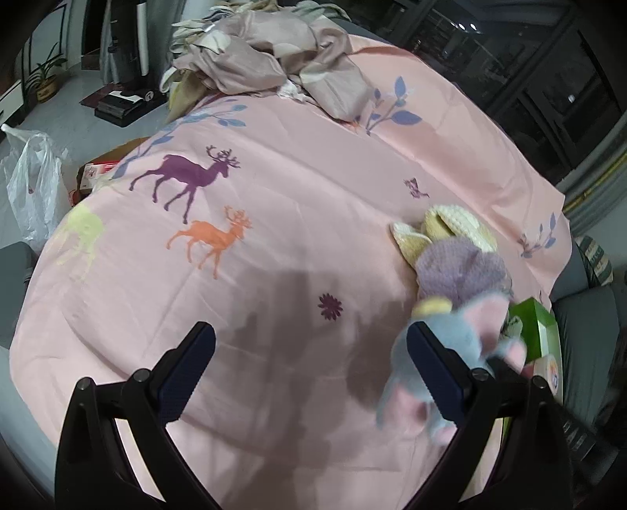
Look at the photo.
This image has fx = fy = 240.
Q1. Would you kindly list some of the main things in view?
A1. Pink cloth, soft toys, crumpled fabric, plastic bag, potted plant, gripper

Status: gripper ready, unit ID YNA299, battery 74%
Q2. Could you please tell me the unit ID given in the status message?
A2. YNA299

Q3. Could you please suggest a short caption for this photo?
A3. Gripper over a pink cloth with soft toys

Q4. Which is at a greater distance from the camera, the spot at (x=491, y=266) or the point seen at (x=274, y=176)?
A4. The point seen at (x=274, y=176) is deeper.

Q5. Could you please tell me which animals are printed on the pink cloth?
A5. Deer

